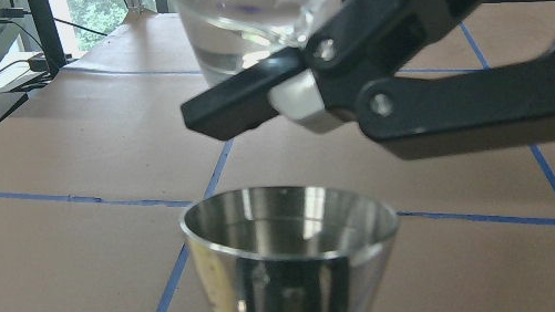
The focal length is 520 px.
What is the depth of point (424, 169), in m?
0.634
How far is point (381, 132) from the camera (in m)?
0.113
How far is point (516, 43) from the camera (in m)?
0.970
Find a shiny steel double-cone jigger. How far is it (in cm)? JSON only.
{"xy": [287, 279], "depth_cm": 16.2}
